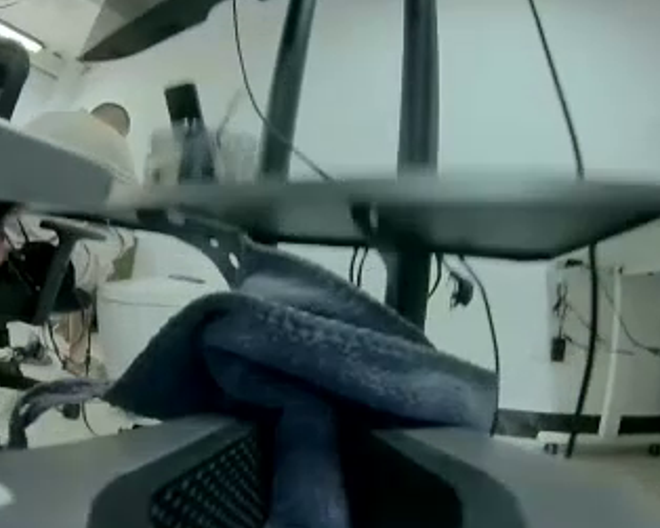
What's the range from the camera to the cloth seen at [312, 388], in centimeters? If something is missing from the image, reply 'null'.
7.3 centimetres.

